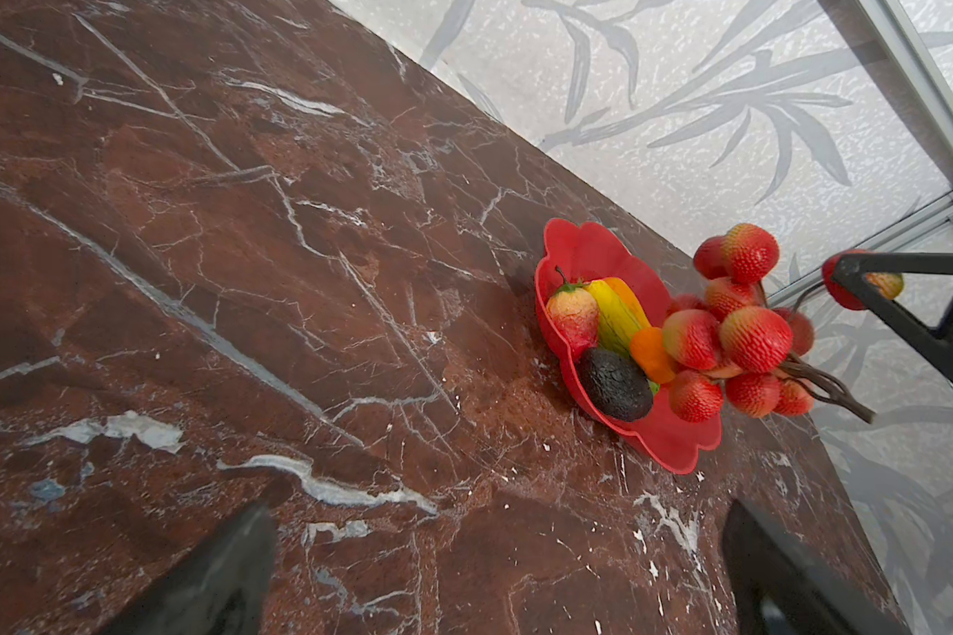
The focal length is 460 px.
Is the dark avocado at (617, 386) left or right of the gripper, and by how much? 0.11 m right
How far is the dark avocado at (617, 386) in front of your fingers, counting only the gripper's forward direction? 0.26 m
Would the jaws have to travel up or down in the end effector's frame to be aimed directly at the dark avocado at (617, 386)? down
